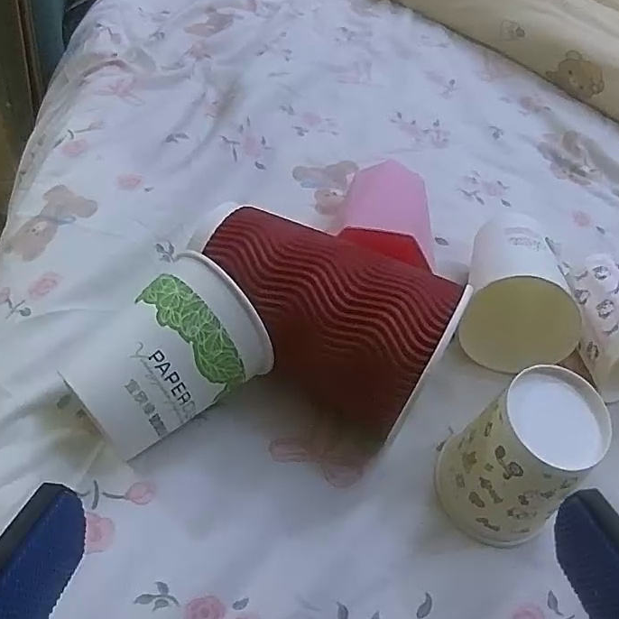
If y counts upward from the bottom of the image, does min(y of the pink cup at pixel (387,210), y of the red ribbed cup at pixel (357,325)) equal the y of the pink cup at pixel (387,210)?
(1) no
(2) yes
(1) no
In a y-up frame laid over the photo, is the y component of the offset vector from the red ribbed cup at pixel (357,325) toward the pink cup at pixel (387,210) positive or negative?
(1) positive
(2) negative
(1) positive
